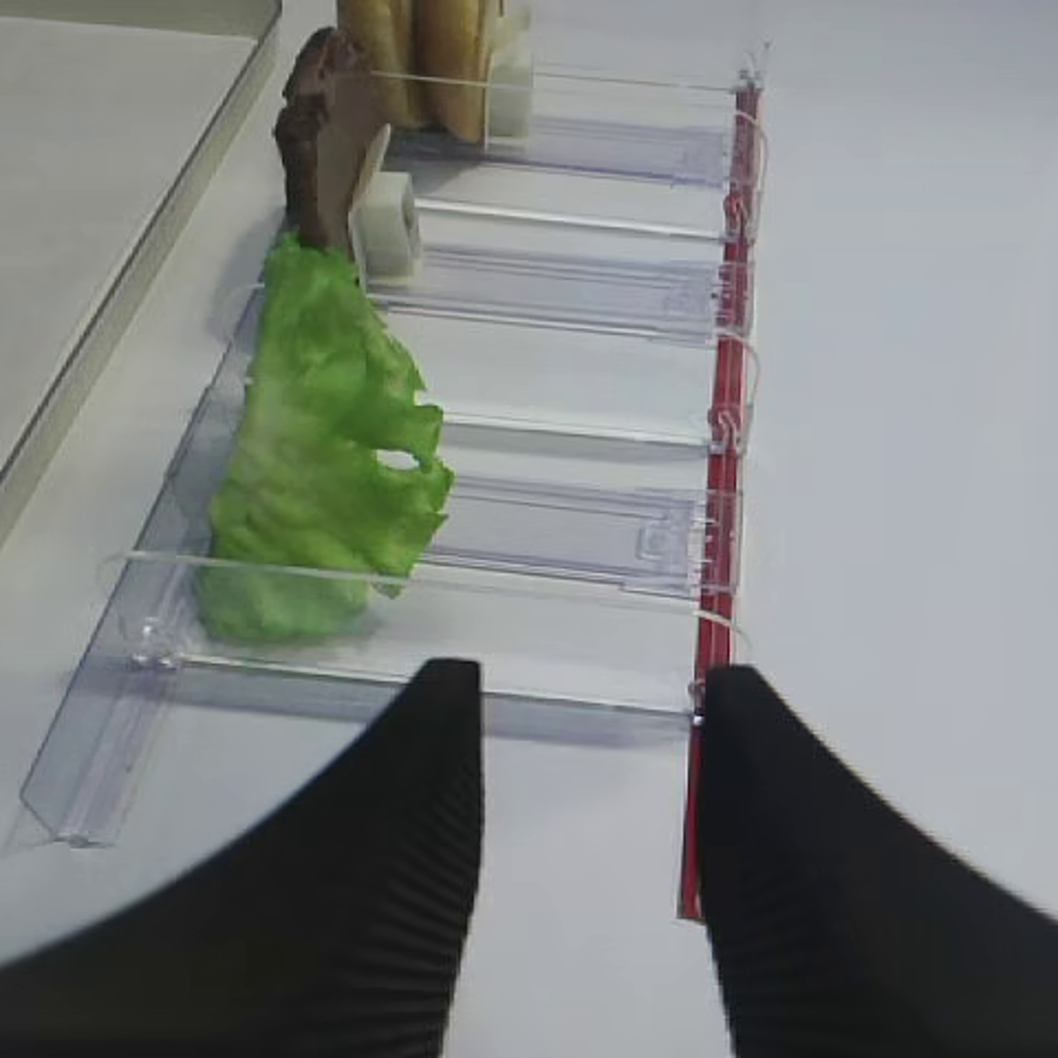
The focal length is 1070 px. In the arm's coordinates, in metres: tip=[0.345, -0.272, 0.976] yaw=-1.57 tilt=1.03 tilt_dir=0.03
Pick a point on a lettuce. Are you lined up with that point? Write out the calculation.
Lettuce: at (316, 452)
Going straight down, the gripper lands at: (626, 1043)
Gap right in the picture ~ -0.083 m
Gap up in the picture ~ 0.136 m
Picture right, in the arm's axes = (cos(yaw), sin(yaw)) = (cos(-1.57), sin(-1.57)) = (0.001, -1.000)
Picture up, in the arm's axes = (-sin(yaw), cos(yaw)) = (1.000, 0.001)
Move = gap right * picture right + gap up * picture up = -0.083 * (0.001, -1.000) + 0.136 * (1.000, 0.001) = (0.136, 0.083) m
Target = tip + move = (0.345, -0.272) + (0.136, 0.083) = (0.481, -0.189) m
Length of the move = sqrt(0.136**2 + 0.083**2) = 0.159 m
Lined up (within 0.02 m)? 0.159 >= 0.02, so no
